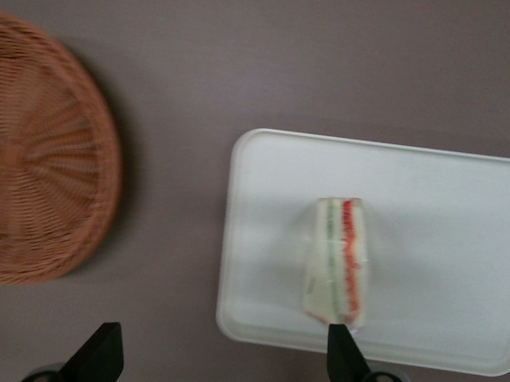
Am I to the right of the basket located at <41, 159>, meaning I should slide left? (Y/N)
Y
How far is the tray located at <452, 218> from where the fingertips are, in millimetres? Tell me briefly.
338 mm, roughly.
Should the gripper go up or down in the onboard camera view so it's aimed squarely at the basket? Tell me briefly.
Needs to go up.
In the direction the gripper is pointing, how far off is the basket, in millimetres? Tell me briefly.
265 mm more.
